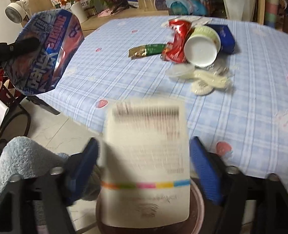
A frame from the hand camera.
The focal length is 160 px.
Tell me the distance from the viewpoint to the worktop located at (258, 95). 24.6 cm.
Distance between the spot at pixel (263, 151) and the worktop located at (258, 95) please 12.1 cm.
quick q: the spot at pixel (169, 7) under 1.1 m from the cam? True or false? True.
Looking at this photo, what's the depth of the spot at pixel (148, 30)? 52.5 cm.
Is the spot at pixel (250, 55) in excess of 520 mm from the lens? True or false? False.
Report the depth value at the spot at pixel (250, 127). 21.6 cm.
